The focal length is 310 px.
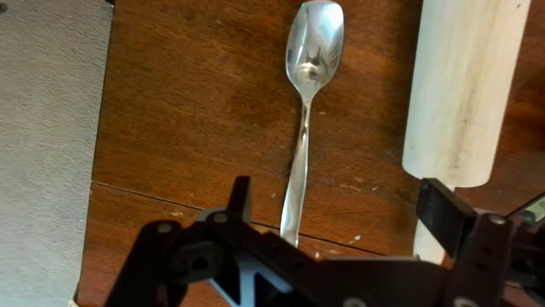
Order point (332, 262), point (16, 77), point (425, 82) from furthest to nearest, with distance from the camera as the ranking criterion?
1. point (16, 77)
2. point (425, 82)
3. point (332, 262)

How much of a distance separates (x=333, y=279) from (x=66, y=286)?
1.553 meters

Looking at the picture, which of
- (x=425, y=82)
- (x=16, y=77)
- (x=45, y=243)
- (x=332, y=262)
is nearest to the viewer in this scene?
(x=332, y=262)

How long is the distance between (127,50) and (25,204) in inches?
48.82

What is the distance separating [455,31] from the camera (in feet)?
0.604

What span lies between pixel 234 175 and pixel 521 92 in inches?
9.41

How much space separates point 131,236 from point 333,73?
0.222 meters

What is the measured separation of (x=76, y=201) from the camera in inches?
44.77

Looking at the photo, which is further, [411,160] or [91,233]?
[91,233]

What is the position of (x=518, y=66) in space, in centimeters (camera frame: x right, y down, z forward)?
(18.8, -6.8, 24.1)

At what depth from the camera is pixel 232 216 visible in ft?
0.382

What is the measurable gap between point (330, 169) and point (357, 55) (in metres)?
0.093

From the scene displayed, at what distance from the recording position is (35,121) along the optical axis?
1036 mm

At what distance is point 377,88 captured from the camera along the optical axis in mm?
242

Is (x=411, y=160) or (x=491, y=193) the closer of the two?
(x=411, y=160)

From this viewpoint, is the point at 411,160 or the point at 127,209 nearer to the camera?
the point at 411,160

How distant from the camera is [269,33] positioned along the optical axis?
0.226 metres

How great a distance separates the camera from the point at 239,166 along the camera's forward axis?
0.850 feet

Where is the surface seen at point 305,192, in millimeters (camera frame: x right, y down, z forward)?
(27, 32, 269)

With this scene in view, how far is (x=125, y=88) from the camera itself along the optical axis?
0.770ft

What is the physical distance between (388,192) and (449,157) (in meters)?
0.078

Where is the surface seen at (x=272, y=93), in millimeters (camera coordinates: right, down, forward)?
(-2, -47, 240)

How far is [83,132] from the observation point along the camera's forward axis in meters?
1.051
